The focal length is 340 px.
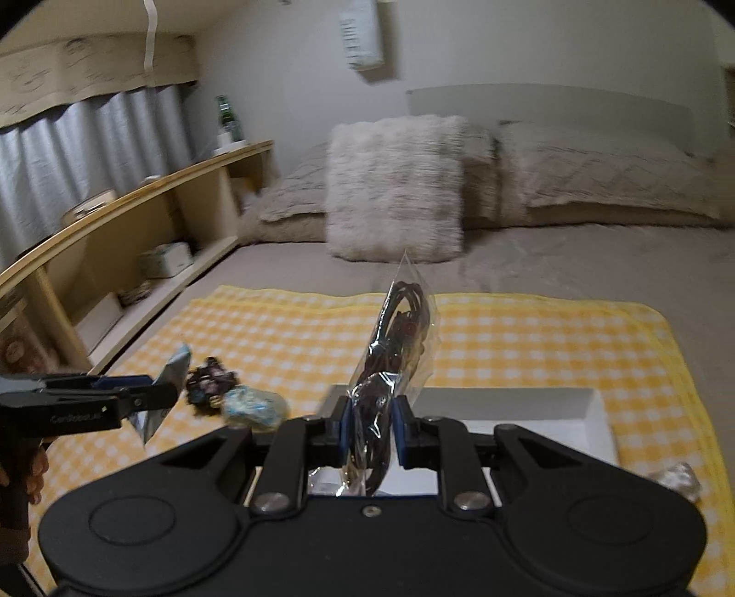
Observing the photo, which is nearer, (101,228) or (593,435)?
(593,435)

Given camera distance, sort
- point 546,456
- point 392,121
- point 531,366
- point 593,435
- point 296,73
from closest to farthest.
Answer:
1. point 546,456
2. point 593,435
3. point 531,366
4. point 392,121
5. point 296,73

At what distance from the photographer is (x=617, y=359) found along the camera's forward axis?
39.9cm

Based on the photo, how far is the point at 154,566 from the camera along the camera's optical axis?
3.3cm

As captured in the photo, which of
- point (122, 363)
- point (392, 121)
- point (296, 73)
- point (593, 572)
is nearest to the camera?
point (593, 572)

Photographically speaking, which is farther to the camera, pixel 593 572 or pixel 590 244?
pixel 590 244

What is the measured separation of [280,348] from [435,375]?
27.8cm

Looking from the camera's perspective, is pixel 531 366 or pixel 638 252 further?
pixel 638 252

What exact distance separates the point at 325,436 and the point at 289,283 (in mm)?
728

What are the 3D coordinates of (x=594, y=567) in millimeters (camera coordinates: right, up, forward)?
(33, -37, 33)

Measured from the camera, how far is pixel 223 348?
1.960ft

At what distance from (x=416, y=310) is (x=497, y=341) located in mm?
367

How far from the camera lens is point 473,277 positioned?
0.66m

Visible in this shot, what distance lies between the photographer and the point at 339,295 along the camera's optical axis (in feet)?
2.32

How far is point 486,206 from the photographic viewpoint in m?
0.82

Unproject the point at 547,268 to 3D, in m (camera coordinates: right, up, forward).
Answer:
(0.358, 0.105, 0.638)

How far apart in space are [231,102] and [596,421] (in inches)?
60.38

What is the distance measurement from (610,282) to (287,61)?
1273mm

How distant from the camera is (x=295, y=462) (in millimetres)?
70

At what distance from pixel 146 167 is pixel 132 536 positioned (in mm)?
1321

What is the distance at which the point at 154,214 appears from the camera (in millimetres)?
944

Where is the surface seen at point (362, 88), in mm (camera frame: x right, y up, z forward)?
(-41, 825, 1020)

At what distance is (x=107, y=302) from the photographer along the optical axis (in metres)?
0.67
